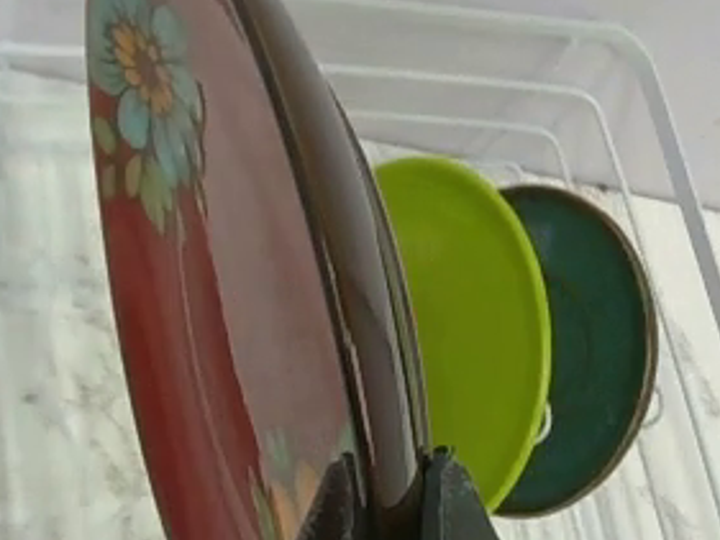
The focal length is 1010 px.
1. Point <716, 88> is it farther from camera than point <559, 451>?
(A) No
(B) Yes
(B) Yes
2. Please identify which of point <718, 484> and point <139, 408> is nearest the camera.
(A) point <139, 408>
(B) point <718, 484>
(A) point <139, 408>
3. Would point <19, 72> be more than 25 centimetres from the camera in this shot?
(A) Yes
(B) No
(A) Yes
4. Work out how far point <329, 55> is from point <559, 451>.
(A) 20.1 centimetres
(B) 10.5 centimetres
(A) 20.1 centimetres
